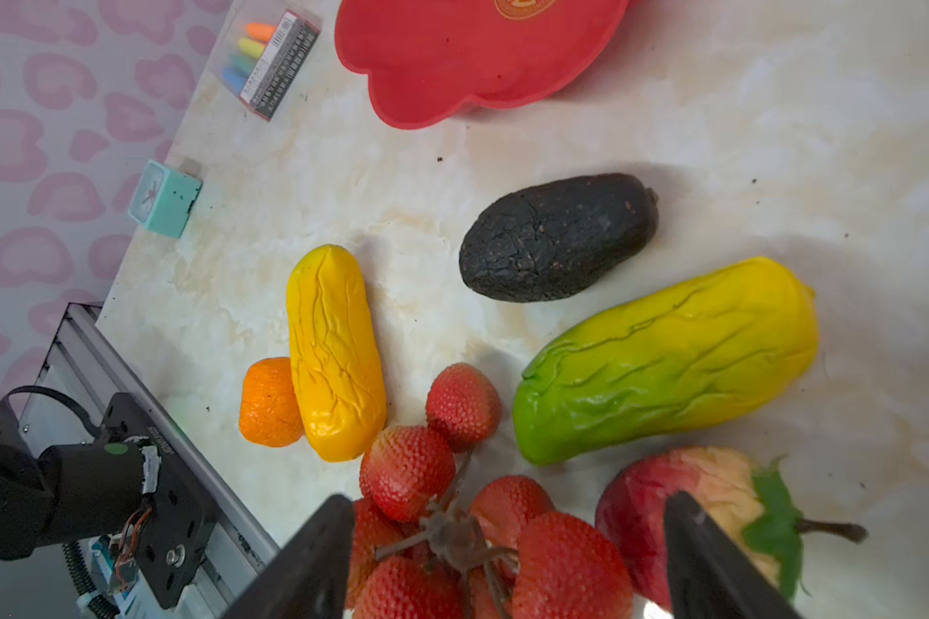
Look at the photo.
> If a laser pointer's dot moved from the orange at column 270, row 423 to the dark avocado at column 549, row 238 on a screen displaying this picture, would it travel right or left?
right
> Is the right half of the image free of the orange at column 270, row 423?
yes
